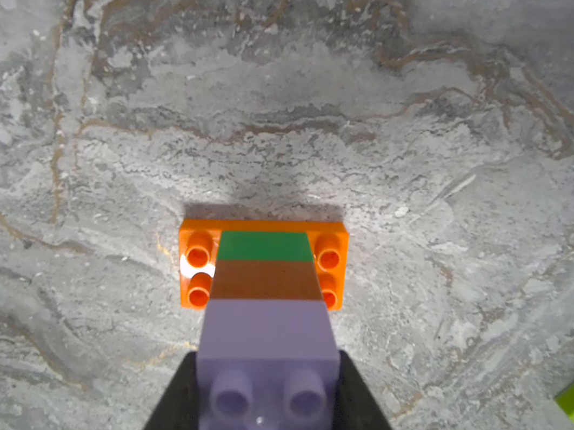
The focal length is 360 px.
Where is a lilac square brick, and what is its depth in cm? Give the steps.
Pixel: (269, 354)
Edge pixels: (200, 388), (335, 388)
Apparent size = 335 − 200 = 135 px
True size ≈ 2.9 cm
Depth = focal length × true size ÷ apparent size = 360 × 2.9 ÷ 135 = 7.7 cm
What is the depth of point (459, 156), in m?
0.137
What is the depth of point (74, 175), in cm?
13.5
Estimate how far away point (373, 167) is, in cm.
13.7
